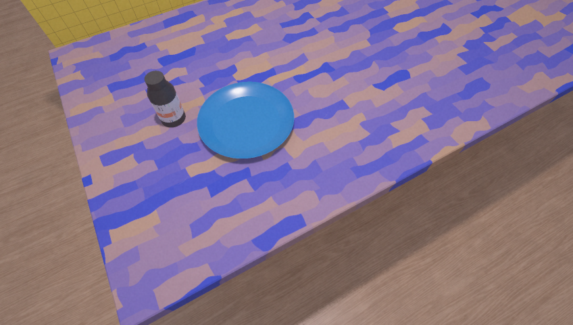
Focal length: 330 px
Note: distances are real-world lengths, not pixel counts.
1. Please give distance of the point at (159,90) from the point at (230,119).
12.8cm
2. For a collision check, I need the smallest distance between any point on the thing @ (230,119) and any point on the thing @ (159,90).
2.8cm
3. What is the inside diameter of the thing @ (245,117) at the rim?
16.8cm
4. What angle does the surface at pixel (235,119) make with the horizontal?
0 degrees
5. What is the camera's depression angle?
59 degrees
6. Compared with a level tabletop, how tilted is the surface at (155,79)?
1 degree
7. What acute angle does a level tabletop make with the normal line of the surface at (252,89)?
64 degrees
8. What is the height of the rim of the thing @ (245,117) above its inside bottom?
1.3cm
